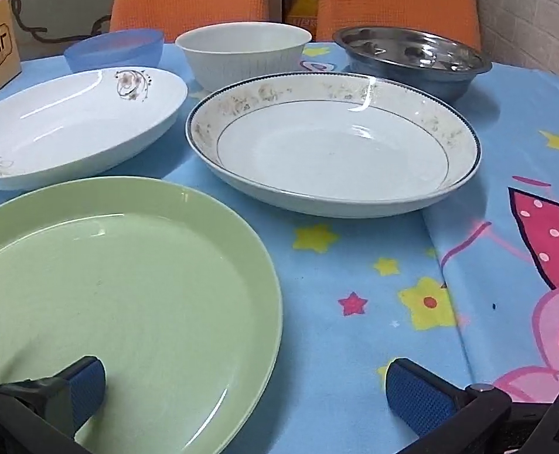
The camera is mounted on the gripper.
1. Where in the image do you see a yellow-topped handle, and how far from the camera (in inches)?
I can't answer that: there isn't a yellow-topped handle in the photo.
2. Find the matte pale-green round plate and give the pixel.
column 108, row 295
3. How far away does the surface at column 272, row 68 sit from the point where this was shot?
12.8 in
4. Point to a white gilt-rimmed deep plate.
column 330, row 149
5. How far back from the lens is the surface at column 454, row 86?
12.8 in
